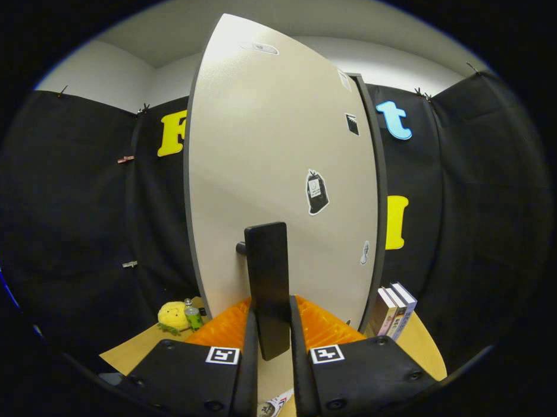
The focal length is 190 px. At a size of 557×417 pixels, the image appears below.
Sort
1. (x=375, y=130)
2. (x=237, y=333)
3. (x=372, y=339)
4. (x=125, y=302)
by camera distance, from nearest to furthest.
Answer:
(x=372, y=339) → (x=237, y=333) → (x=375, y=130) → (x=125, y=302)

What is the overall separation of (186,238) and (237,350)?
2.826 feet

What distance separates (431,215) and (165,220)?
133.9 cm

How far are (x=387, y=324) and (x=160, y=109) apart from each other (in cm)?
149.4

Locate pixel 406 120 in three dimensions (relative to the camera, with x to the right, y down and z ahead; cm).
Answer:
(67.2, -53.6, 75.9)

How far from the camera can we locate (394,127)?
76.9 cm

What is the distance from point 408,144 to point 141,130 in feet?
4.68

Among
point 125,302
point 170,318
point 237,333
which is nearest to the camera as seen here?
point 237,333

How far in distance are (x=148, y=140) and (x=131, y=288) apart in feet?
2.99

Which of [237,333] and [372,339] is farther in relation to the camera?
[237,333]

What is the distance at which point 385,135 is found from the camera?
0.79 metres

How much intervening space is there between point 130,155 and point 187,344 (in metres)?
1.15

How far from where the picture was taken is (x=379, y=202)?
0.32 meters

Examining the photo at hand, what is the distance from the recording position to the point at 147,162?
0.81 m

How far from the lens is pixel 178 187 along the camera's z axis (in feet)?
2.68

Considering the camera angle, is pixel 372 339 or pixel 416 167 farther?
pixel 416 167

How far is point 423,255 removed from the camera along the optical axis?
819 millimetres

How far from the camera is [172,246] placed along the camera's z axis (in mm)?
821

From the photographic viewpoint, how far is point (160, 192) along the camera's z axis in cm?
82.0

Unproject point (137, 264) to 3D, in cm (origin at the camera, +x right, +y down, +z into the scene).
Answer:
(-74.5, 33.2, 78.9)

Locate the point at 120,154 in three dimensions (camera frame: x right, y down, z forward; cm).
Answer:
(-84.1, -34.3, 75.0)

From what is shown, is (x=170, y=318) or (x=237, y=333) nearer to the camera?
(x=237, y=333)

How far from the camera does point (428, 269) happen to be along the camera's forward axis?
0.82 metres
